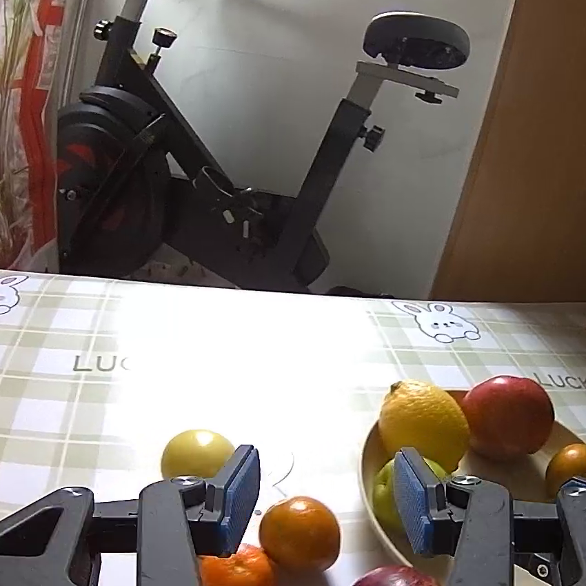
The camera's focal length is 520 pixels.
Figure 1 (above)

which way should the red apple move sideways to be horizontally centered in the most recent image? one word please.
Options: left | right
left
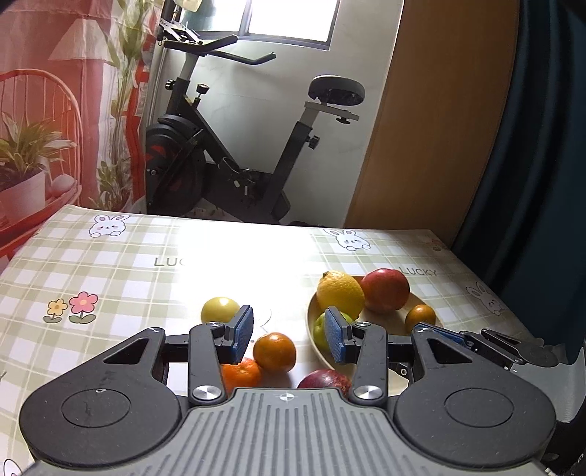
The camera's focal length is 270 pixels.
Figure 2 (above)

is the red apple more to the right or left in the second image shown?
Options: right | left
right
